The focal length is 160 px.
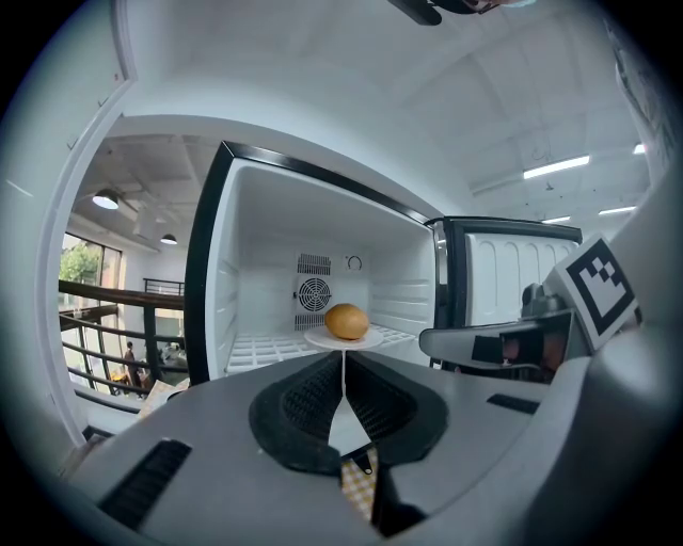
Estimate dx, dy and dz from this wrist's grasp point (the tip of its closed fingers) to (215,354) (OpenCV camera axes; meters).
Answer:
(-0.130, 0.025, 0.010)

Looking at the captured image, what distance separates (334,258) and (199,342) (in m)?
0.351

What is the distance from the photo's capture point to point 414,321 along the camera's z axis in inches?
13.25

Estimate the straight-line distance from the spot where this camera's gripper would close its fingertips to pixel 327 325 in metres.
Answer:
0.197

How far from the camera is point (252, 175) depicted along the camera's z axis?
15.6 centimetres

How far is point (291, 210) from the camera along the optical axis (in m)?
0.237

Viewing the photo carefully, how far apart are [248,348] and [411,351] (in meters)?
0.332

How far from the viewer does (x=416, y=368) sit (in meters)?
0.076

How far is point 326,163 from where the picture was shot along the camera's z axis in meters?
1.225

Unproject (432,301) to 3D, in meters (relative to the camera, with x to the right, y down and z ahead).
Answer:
(0.188, 0.060, 0.310)

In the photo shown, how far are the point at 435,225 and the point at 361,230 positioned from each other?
16.7 centimetres

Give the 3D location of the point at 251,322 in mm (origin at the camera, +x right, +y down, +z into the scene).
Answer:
(-198, 109, 314)

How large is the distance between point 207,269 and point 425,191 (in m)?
2.154

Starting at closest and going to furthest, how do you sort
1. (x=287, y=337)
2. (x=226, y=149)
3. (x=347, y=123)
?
(x=226, y=149) < (x=287, y=337) < (x=347, y=123)

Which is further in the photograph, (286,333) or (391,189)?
(391,189)

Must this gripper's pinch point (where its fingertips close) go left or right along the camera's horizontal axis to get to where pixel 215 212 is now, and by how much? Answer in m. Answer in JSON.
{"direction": "left", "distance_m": 0.132}

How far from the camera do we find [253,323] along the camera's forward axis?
316mm

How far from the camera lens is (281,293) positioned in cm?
35.2

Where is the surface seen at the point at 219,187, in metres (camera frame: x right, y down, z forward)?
(-0.125, -0.087, 0.128)

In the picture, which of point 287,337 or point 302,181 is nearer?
point 302,181

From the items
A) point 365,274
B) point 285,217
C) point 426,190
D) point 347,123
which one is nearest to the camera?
point 285,217

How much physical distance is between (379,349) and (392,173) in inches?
65.58

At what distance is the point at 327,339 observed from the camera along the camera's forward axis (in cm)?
28.1

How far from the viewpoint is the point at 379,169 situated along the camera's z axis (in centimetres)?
133.9

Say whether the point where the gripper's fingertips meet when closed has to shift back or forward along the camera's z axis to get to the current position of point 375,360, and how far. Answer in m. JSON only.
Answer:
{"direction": "back", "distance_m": 0.019}

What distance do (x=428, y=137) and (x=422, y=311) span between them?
267.4cm

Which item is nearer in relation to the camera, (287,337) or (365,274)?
(287,337)
